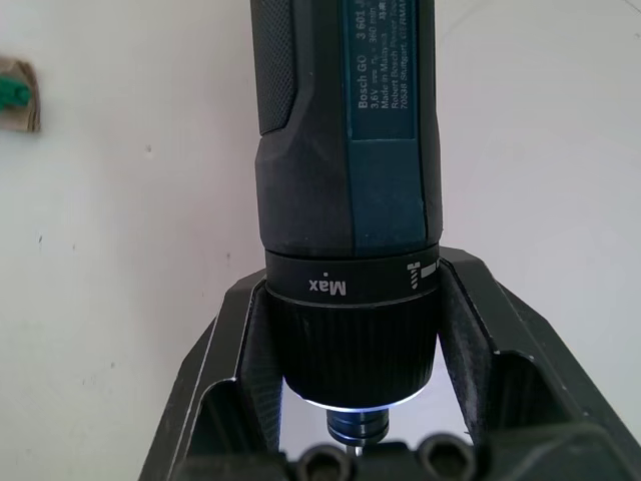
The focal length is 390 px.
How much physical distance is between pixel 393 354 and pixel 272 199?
39mm

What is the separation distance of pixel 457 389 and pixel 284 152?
59mm

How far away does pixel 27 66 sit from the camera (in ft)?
0.519

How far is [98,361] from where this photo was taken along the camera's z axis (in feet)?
0.596

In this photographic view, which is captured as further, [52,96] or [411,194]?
[52,96]

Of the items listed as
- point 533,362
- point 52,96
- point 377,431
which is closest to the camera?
point 533,362

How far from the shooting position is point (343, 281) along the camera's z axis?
0.072 meters

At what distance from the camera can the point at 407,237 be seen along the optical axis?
0.072 meters

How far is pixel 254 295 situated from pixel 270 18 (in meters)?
0.054

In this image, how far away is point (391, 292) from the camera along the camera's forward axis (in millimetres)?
73

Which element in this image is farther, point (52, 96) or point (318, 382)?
point (52, 96)

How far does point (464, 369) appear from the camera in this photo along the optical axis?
73 mm

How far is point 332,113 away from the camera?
6.8 centimetres

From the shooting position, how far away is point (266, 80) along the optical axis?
73 mm

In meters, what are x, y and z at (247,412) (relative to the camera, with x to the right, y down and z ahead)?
(-0.012, 0.029, 0.064)

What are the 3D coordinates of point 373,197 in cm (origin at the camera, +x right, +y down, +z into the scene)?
(0.9, -0.7, 7.0)

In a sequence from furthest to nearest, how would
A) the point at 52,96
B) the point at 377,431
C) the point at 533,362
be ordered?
the point at 52,96
the point at 377,431
the point at 533,362

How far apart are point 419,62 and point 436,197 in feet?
0.082

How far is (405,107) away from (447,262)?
3.3 cm

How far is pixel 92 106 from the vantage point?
0.160m

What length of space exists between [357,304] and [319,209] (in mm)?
19

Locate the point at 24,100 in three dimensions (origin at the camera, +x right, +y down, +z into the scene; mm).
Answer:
(-126, -59, 160)
